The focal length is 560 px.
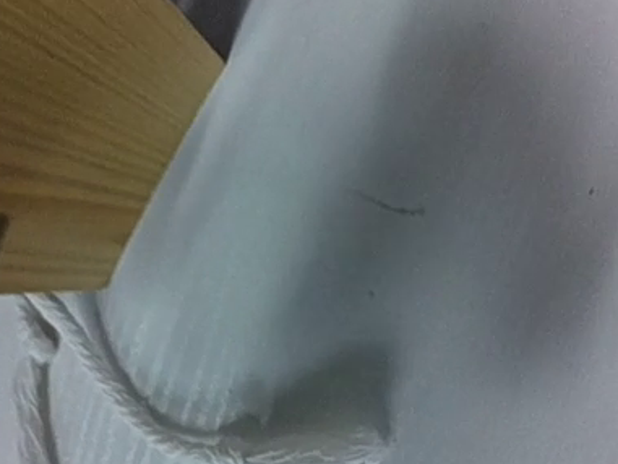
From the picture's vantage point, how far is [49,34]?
0.228 feet

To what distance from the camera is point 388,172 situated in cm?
12.0

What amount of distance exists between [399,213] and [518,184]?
0.088 ft

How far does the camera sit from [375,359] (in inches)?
4.63

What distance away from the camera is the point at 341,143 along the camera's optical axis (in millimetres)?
122

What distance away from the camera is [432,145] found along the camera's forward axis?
119mm

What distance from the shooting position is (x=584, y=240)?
11.2 cm

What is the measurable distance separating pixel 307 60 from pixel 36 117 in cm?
6.7

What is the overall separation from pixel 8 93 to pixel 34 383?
92 mm

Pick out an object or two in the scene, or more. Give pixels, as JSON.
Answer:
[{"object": "loose tie cord", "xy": [226, 438]}]

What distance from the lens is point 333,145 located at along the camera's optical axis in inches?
4.83

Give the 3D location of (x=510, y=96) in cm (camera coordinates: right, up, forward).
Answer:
(4.4, 3.1, 11.7)

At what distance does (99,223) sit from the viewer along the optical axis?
0.112 m

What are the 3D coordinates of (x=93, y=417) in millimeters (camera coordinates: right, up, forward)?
(-55, -46, 128)

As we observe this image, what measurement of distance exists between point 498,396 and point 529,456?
0.016m
